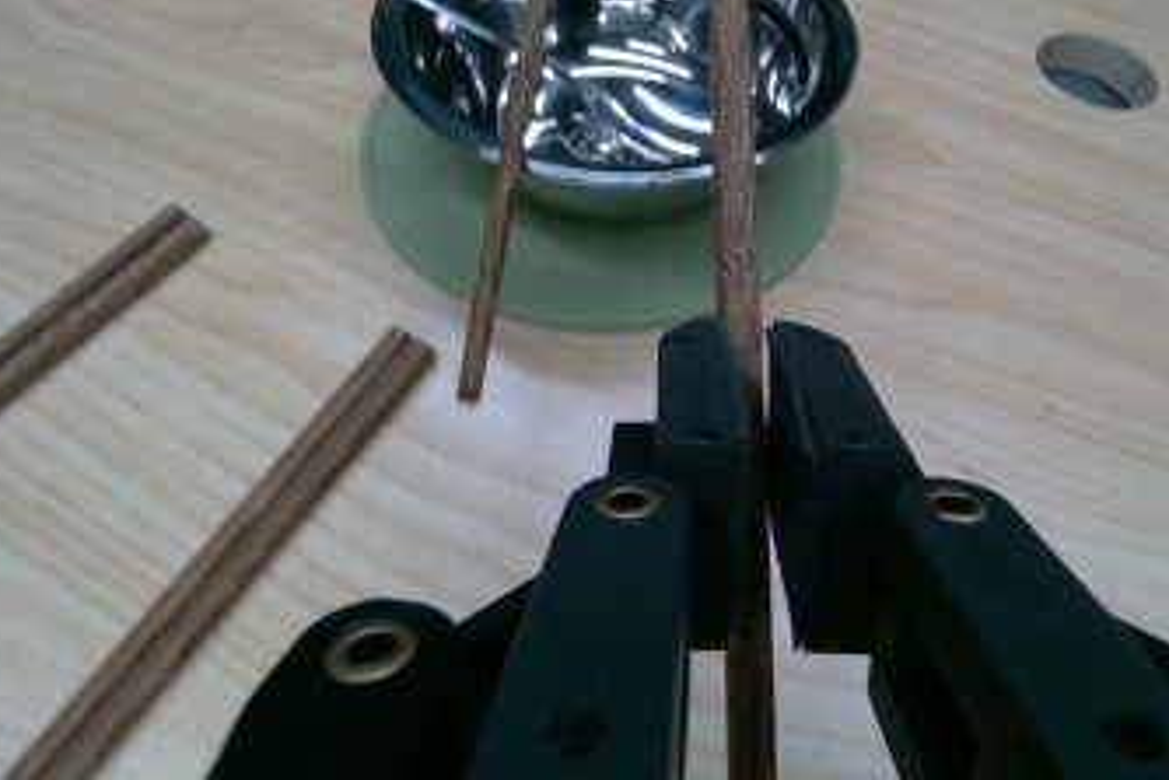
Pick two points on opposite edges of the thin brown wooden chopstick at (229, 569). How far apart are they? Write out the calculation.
Real size: about 1.3 cm
Edges: (204, 548), (247, 584)
Size in pixels = sqrt((247 - 204)^2 + (584 - 548)^2) = 56 px
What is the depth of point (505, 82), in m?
0.240
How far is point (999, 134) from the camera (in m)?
0.283
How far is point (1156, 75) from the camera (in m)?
0.312
